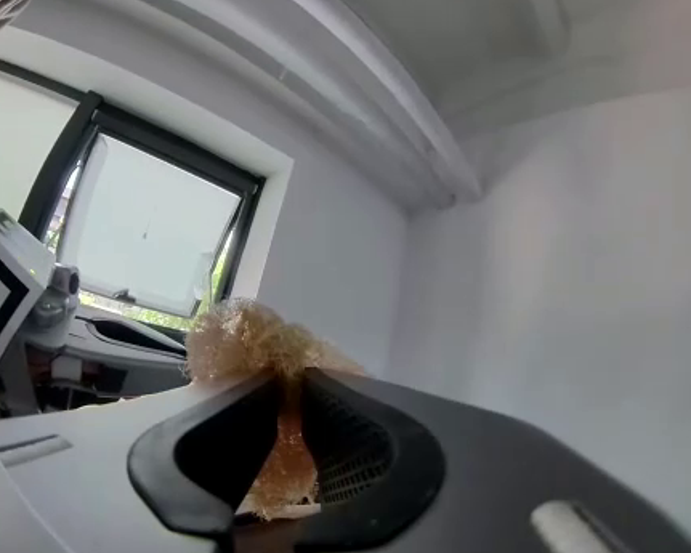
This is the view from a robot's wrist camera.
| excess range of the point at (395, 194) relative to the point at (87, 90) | 1140 mm |
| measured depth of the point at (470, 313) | 1291 mm |
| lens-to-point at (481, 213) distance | 1334 mm |
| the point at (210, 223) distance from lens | 1079 mm |
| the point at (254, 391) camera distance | 84 mm |
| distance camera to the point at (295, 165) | 998 mm |
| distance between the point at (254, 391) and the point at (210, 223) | 1225 mm |
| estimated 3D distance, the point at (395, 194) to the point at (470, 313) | 861 mm |
